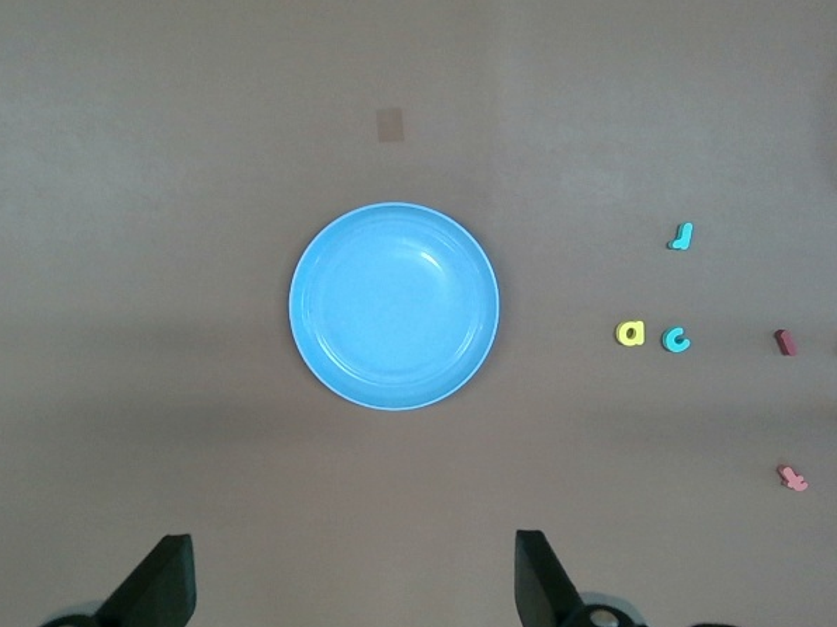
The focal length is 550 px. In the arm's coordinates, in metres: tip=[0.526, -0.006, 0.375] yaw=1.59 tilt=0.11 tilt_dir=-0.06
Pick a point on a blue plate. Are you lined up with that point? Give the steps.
Blue plate: pixel (393, 305)
Where the gripper would land: (384, 326)
Gap right in the picture ≈ 0.009 m
Gap up in the picture ≈ 0.021 m
Picture right, in the arm's axes = (cos(yaw), sin(yaw)) = (cos(1.59), sin(1.59)) = (-0.019, 1.000)
Picture up, in the arm's axes = (-sin(yaw), cos(yaw)) = (-1.000, -0.019)
Move = gap right × picture right + gap up × picture up = 0.009 × (-0.019, 1.000) + 0.021 × (-1.000, -0.019) = (-0.021, 0.009) m
Goal = tip + move = (0.526, -0.006) + (-0.021, 0.009) = (0.505, 0.003) m
Distance to move = √((-0.021)² + 0.009²) = 0.023 m
Lined up (within 0.02 m)? 0.023 ≥ 0.02, so no
